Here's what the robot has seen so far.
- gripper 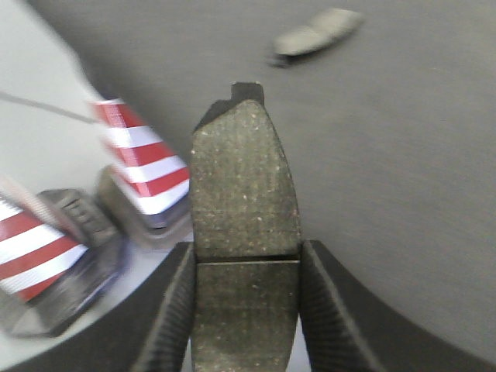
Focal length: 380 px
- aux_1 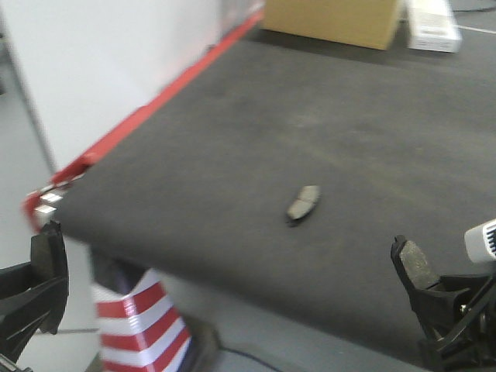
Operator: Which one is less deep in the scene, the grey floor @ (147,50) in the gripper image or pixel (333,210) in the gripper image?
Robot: pixel (333,210) in the gripper image
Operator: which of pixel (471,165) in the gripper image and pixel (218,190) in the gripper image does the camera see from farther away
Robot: pixel (471,165) in the gripper image
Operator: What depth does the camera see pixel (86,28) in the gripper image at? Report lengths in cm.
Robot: 47.3 cm
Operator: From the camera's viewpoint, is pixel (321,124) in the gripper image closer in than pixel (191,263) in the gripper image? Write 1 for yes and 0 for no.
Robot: 0
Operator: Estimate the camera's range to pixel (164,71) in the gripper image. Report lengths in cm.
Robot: 42.3 cm
